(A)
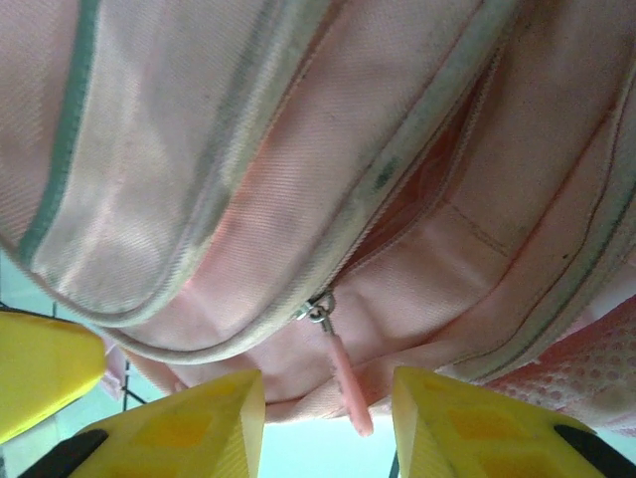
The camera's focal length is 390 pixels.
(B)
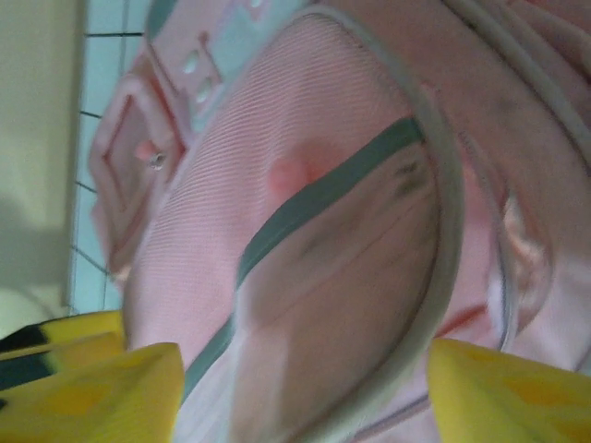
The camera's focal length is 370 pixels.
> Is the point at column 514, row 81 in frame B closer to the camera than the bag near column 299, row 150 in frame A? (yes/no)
no
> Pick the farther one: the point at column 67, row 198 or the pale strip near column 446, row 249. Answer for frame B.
the point at column 67, row 198
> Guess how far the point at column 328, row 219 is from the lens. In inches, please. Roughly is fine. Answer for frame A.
4 in
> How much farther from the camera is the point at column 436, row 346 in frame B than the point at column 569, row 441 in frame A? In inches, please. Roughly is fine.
1 in
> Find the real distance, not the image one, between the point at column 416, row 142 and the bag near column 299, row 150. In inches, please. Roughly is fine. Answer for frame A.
1 in
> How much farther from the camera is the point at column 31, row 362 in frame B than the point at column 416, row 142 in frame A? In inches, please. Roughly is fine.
3 in
